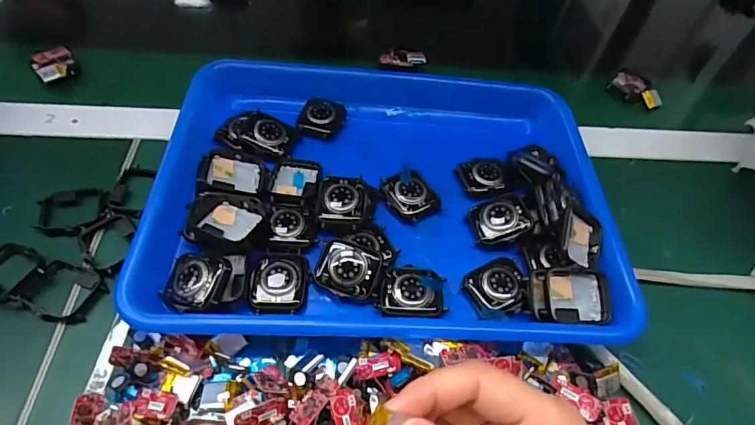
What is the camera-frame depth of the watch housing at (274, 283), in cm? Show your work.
Opposite edges: (249, 283), (308, 283)
Real size across the view: about 3.9 cm
Apparent size = 308 - 249 = 59 px
Focal length: about 460 px
Depth = focal length * real size / apparent size = 460 * 3.9 / 59 = 30.4 cm
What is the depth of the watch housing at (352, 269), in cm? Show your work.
Opposite edges: (318, 260), (379, 280)
Real size across the view: about 4.2 cm
Apparent size = sqrt((379 - 318)^2 + (280 - 260)^2) = 64 px
Depth = focal length * real size / apparent size = 460 * 4.2 / 64 = 30.2 cm
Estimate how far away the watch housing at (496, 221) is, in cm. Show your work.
Opposite edges: (474, 237), (531, 213)
Real size across the view: about 4.6 cm
Apparent size = sqrt((531 - 474)^2 + (237 - 213)^2) = 62 px
Depth = focal length * real size / apparent size = 460 * 4.6 / 62 = 34.1 cm
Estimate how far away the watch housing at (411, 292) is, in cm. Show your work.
Opposite edges: (377, 293), (443, 293)
Real size across the view: about 4.3 cm
Apparent size = 443 - 377 = 66 px
Depth = focal length * real size / apparent size = 460 * 4.3 / 66 = 30.0 cm
